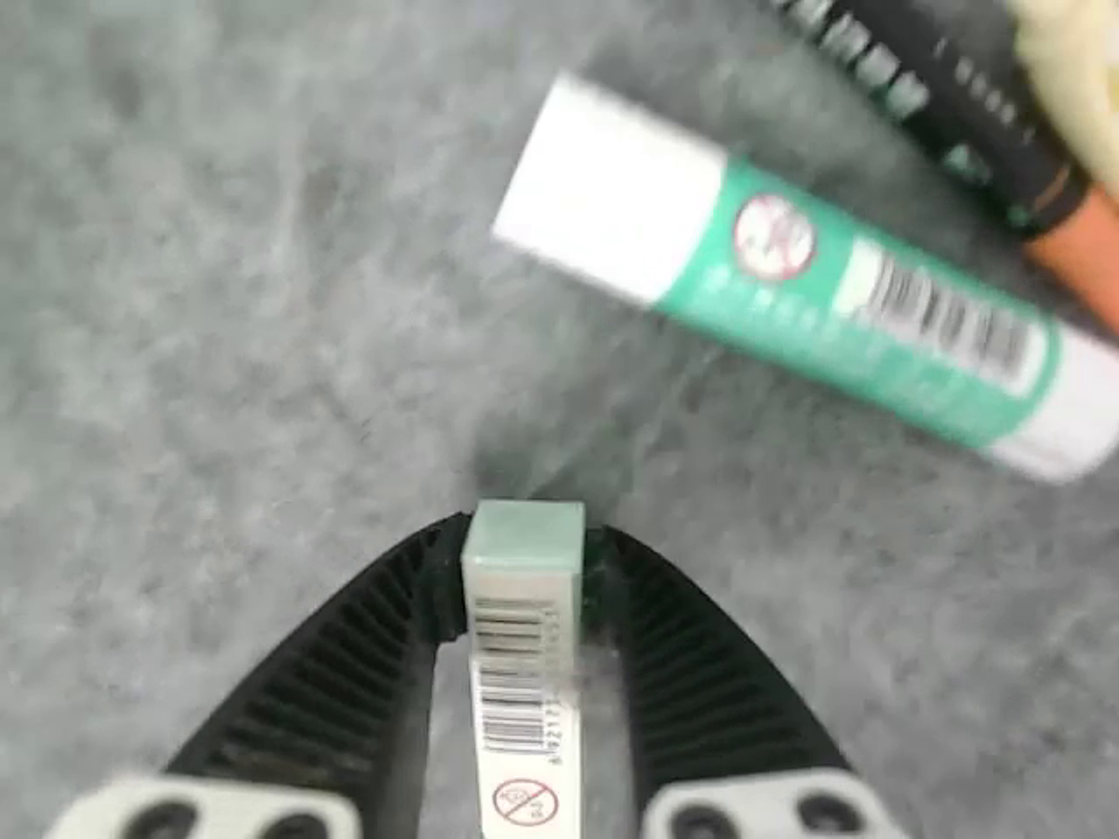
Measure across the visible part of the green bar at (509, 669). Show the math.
Physical size ~ 1.6 cm
Opposite edges: (469, 669), (576, 670)
Size in pixels = sqrt((576 - 469)**2 + (670 - 669)**2) = 107 px
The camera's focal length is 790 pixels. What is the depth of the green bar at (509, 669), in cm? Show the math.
Distance from the camera = focal length * physical size / size in pixels = 790 * 1.6 / 107 = 11.8 cm
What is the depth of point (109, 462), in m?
0.12
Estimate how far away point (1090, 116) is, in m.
0.10
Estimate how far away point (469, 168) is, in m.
0.11
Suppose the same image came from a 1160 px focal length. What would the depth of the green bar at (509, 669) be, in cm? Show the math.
Distance from the camera = focal length * physical size / size in pixels = 1160 * 1.6 / 107 = 17.3 cm
